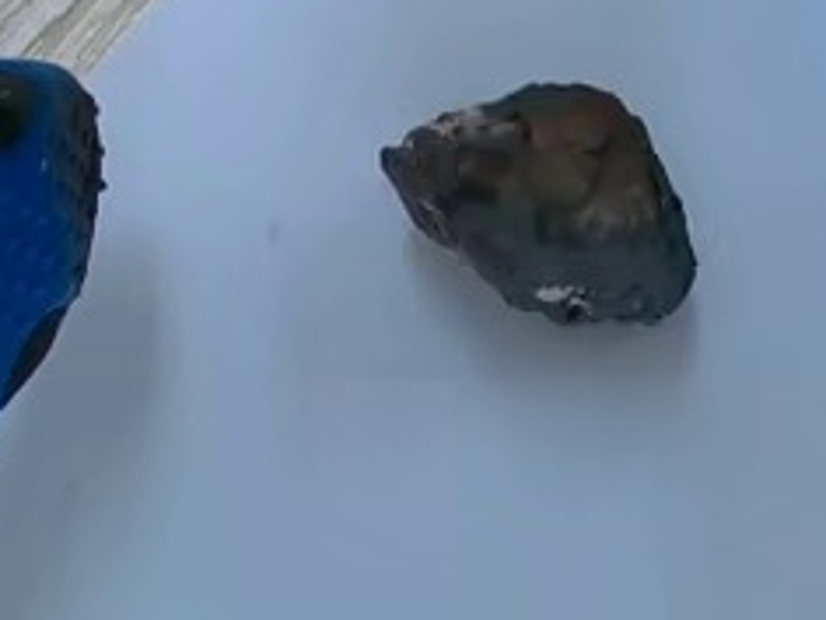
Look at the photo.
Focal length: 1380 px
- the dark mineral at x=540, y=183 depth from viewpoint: 0.11m
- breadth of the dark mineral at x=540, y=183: 0.02m
